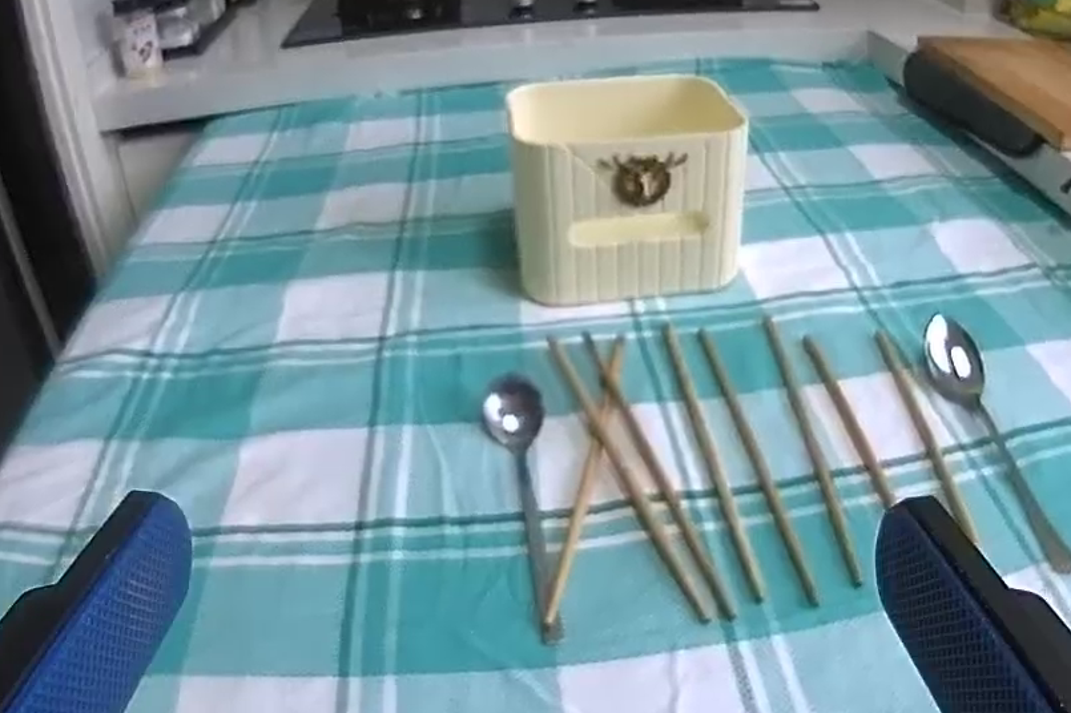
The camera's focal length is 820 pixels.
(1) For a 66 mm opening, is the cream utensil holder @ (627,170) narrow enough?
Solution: No.
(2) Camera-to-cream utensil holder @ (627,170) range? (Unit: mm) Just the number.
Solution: 524
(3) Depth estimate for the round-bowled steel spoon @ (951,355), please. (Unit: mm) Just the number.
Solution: 464
